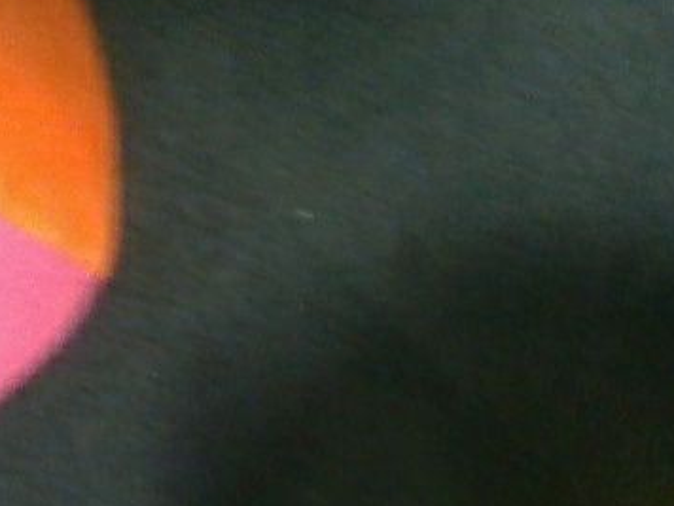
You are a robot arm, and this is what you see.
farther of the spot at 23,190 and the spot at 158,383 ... spot at 158,383
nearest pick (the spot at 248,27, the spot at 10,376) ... spot at 10,376
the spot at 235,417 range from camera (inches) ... 9.2
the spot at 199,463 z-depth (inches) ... 9.1
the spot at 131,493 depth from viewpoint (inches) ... 9.1
